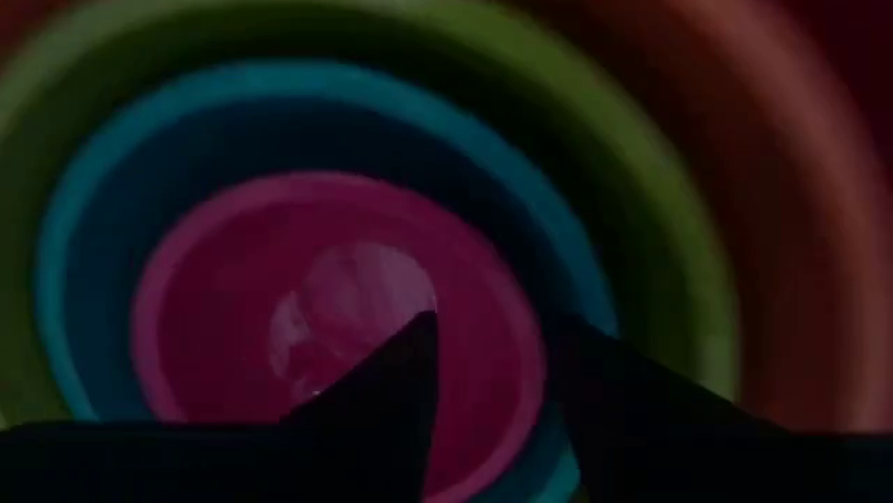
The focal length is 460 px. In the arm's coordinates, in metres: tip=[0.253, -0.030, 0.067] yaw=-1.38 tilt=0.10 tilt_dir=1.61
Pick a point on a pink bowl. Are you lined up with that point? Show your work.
Pink bowl: pixel (302, 264)
Going straight down, the gripper lands at: (493, 305)
Gap right in the image ≈ -0.057 m
Gap up in the image ≈ 0.005 m
Image right, in the arm's axes = (cos(yaw), sin(yaw)) = (cos(-1.38), sin(-1.38)) = (0.190, -0.982)
Image up, in the arm's axes = (-sin(yaw), cos(yaw)) = (0.982, 0.190)
Move = gap right × image right + gap up × image up = -0.057 × (0.190, -0.982) + 0.005 × (0.982, 0.190) = (-0.006, 0.057) m
New position = tip + move = (0.253, -0.030) + (-0.006, 0.057) = (0.247, 0.027) m
Distance to move = √((-0.006)² + 0.057²) = 0.057 m
Lined up (within 0.02 m)? 0.057 ≥ 0.02, so no
